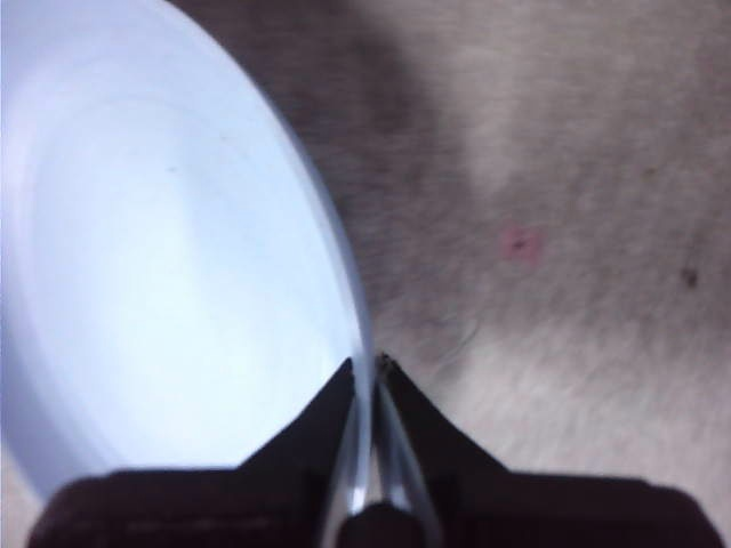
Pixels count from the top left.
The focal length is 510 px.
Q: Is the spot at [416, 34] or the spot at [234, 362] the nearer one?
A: the spot at [416, 34]
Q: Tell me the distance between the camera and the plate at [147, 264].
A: approximately 17.8 cm
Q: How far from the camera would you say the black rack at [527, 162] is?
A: I can't answer that: there isn't a black rack in the photo.
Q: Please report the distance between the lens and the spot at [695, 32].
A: approximately 10.7 cm
